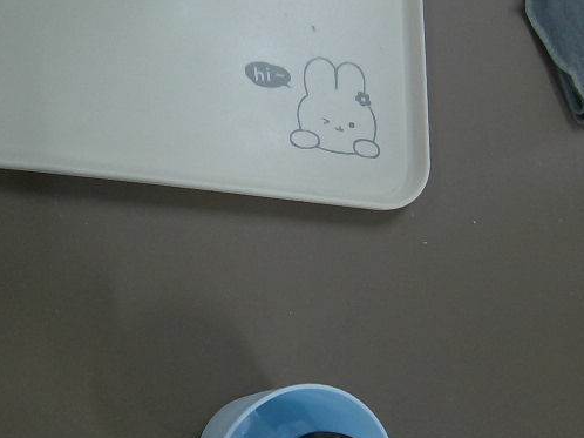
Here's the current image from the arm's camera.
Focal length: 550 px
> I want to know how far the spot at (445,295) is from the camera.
13.3 inches.
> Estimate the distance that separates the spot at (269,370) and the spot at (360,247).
3.6 inches.
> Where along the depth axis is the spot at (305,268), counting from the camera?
12.2 inches.
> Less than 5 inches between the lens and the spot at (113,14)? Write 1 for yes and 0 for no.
0
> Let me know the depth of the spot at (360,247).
12.8 inches.
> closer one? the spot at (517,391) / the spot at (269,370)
The spot at (269,370).
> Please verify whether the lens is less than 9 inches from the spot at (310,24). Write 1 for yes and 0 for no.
0
